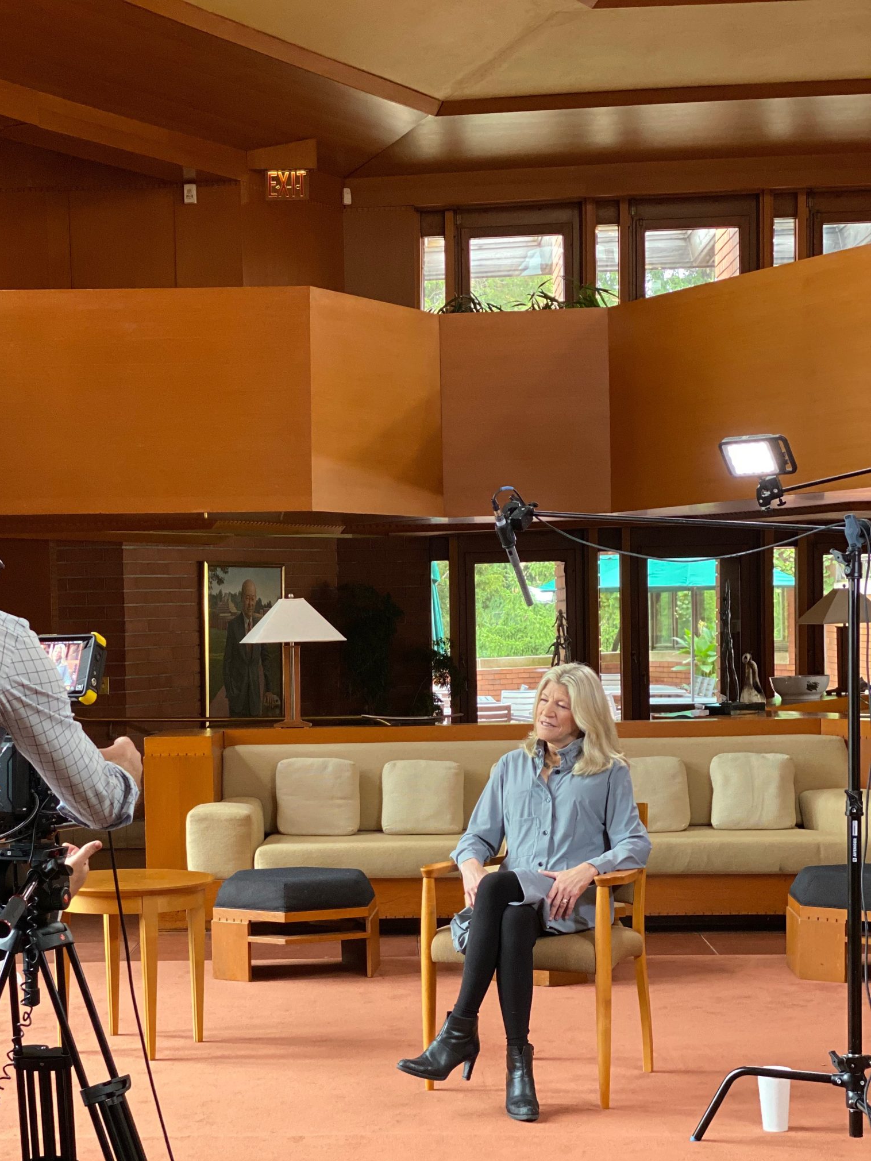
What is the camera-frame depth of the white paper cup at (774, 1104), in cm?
414.5
